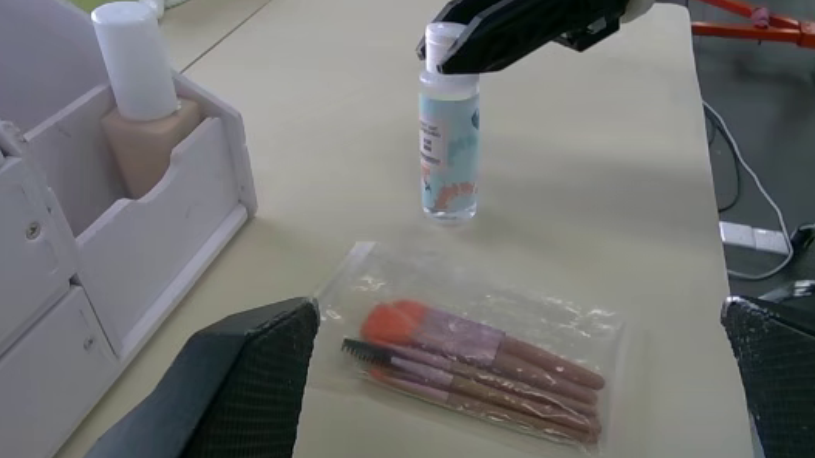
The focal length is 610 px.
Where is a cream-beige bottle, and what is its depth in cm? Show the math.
Pixel: (152, 119)
Endpoints: (109, 3), (168, 164)
Apparent size = sqrt((168 - 109)^2 + (164 - 3)^2) = 171 px
True size ≈ 6.9 cm
Depth = focal length * true size / apparent size = 610 * 6.9 / 171 = 24.6 cm
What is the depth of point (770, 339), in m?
0.085
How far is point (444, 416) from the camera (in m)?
0.255
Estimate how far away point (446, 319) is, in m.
0.291
